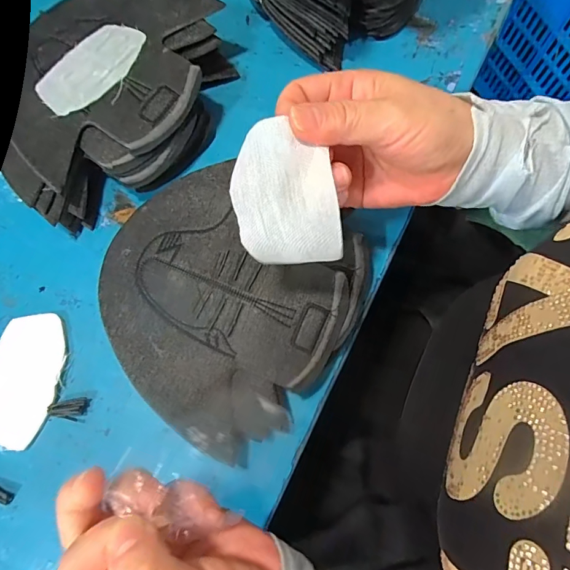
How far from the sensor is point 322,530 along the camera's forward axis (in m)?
0.39

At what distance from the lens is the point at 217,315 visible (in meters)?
0.28

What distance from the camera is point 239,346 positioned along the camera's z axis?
0.889 feet

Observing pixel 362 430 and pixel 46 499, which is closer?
pixel 46 499

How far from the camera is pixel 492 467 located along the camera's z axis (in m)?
0.17

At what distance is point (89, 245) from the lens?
33.5cm

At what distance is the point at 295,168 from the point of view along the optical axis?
0.20 m

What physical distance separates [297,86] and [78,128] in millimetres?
195

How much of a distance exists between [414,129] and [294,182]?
67mm

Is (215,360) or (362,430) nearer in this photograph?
(215,360)

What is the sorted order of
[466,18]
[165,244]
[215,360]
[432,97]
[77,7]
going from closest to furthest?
[432,97], [215,360], [165,244], [77,7], [466,18]

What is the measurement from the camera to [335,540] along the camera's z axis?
38.8 centimetres

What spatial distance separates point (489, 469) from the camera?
0.554 ft

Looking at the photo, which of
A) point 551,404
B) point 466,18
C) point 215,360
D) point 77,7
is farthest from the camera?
point 466,18

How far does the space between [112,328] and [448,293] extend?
1.096 ft

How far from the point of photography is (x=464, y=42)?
1.247ft

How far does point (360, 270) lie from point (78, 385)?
22.9 cm

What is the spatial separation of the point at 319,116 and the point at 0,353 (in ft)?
0.95

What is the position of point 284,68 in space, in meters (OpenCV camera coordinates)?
(0.000, -0.207, 0.377)

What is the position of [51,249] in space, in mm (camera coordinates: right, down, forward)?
(-197, -30, 333)

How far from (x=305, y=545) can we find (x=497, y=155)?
15.37 inches

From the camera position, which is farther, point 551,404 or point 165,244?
point 165,244

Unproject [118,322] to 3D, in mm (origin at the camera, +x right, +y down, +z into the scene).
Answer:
(-119, 27, 282)
